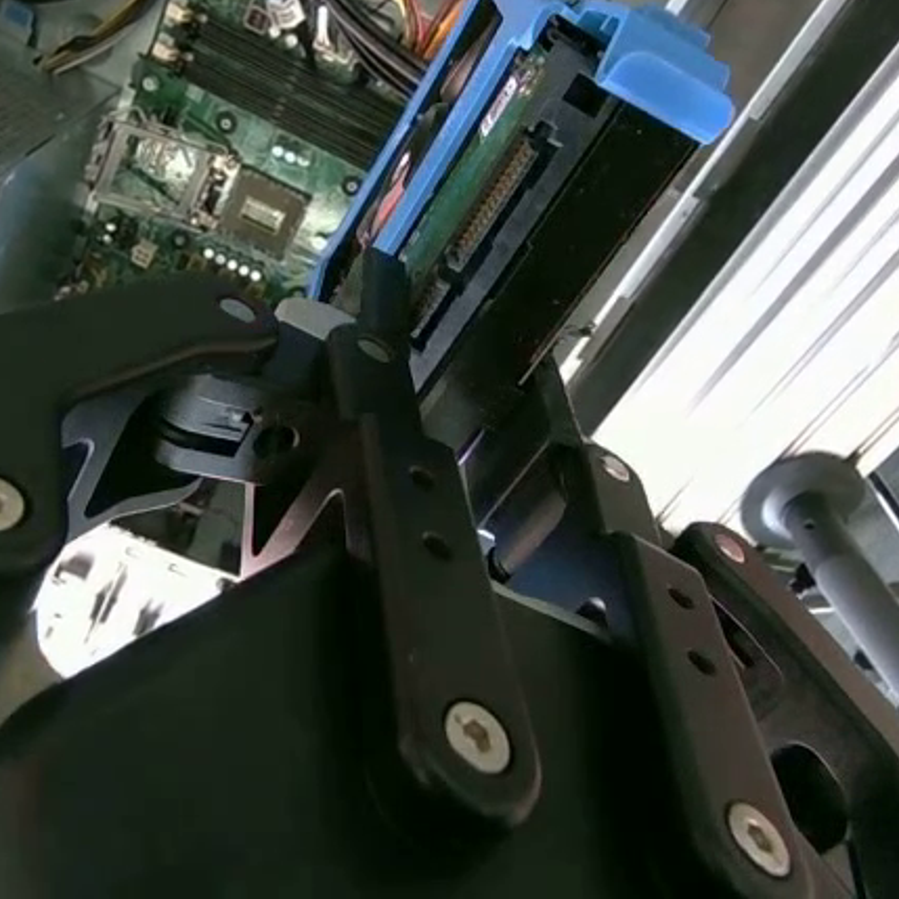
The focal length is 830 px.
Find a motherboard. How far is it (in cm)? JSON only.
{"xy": [246, 128], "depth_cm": 44.4}
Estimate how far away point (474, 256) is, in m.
0.133
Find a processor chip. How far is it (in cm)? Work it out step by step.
Location: (265, 208)
Edges: (231, 196), (297, 229)
Span in pixels = sqrt((297 - 231)**2 + (229 - 196)**2) = 74 px
Physical span ~ 4.0 cm
Depth = focal length * physical span / span in pixels = 830 * 4.0 / 74 = 44.9 cm
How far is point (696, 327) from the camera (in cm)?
50.5
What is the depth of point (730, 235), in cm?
29.7
